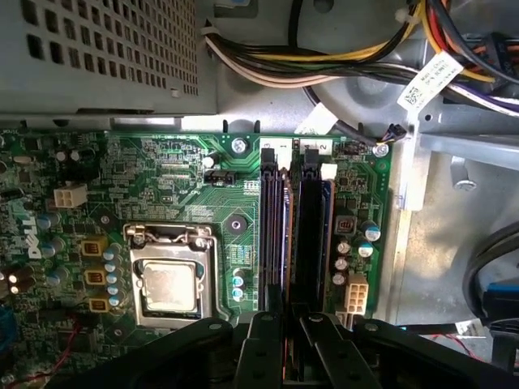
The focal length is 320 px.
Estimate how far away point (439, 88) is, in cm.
13.1
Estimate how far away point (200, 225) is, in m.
0.18
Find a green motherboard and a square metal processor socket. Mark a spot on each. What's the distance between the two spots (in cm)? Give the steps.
Green motherboard: pixel (87, 196), depth ≈ 17.9 cm
Square metal processor socket: pixel (170, 279), depth ≈ 18.4 cm
Gap in the image plane ≈ 6.6 cm
Depth gap = 18.4 - 17.9 = 0.5 cm
Distance = √(gap in the image plane² + depth gap²) = √(6.6² + 0.5²) = 6.6 cm
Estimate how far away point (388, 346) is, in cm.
9.6
